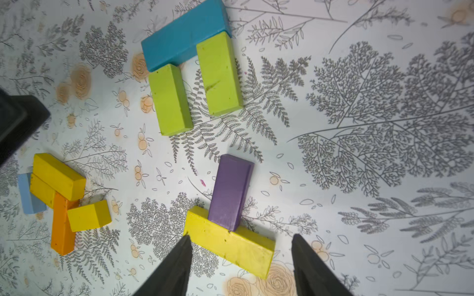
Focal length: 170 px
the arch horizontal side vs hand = left
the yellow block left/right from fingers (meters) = 0.009 to the left
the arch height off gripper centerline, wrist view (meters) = 0.108 up
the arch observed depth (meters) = 0.151
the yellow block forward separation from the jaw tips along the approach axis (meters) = 0.039
